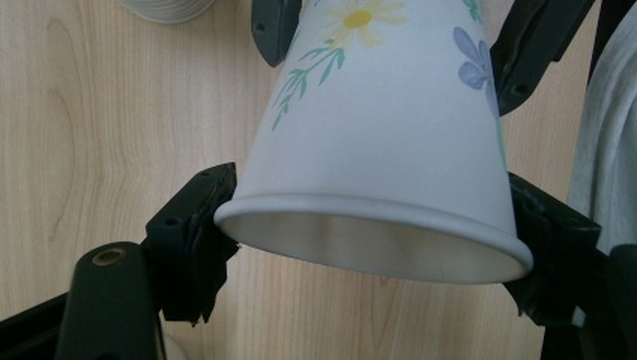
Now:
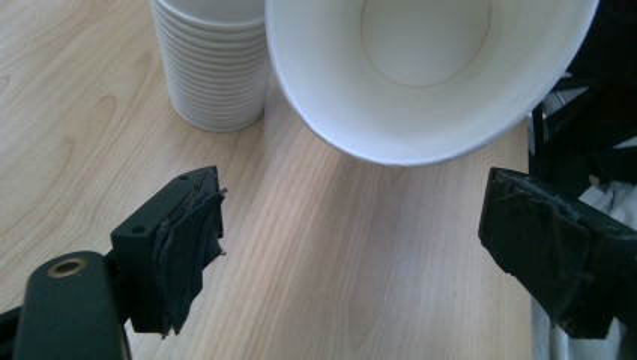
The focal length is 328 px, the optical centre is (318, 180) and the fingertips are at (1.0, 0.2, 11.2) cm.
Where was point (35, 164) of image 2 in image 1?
[45, 127]
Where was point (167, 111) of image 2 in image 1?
[122, 15]
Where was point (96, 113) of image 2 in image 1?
[56, 48]
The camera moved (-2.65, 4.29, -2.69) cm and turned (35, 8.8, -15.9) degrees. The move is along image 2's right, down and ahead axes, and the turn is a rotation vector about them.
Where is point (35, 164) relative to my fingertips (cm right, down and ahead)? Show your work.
Same point in image 1: (45, 127)
Lens distortion: small
With the camera's turn undone = (45, 127) rotated by (-35, -8.8, 15.9) degrees = (-59, 244)
Shift in x = -59 - 35 = -94 px
Pixels from centre = -59 - 318 = -377 px
Depth = (focal length · move right - pixels from centre · move ahead) / shift = (328 · (-2.65) - (-377) · (-2.69)) / (-94) = (-869.2 - 1014.13) / (-94) = -1883.33 / (-94) = 20.0 cm
Right of the camera ≈ -17.5 cm
Down from the camera ≈ -1.0 cm
Offset = (right, down, depth) - fingertips = (-17.5, -1.0, 20.0) - (1.0, 0.2, 11.2) = (-18.5, -1.2, 8.8) cm
Would closing now pinch that exact spot? no
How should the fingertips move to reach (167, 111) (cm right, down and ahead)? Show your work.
Same point in image 1: (122, 15)
Lens distortion: small
With the camera's turn undone = (122, 15) rotated by (-35, -8.8, 15.9) degrees = (107, 170)
Shift in x = 107 - 167 = -60 px
Pixels from centre = 107 - 318 = -211 px
Depth = (focal length · move right - pixels from centre · move ahead) / shift = (328 · (-2.65) - (-211) · (-2.69)) / (-60) = (-869.2 - 567.59) / (-60) = -1436.79 / (-60) = 23.9 cm
Right of the camera = (x - centre x) · depth / focal length = (167 - 318) · 23.9 / 328 = -11.0 cm
Down from the camera = (y - centre y) · depth / focal length = (111 - 180) · 23.9 / 328 = -5.0 cm
Offset = (right, down, depth) - fingertips = (-11.0, -5.0, 23.9) - (1.0, 0.2, 11.2) = (-12.0, -5.2, 12.7) cm
Would closing now pinch that exact spot? no
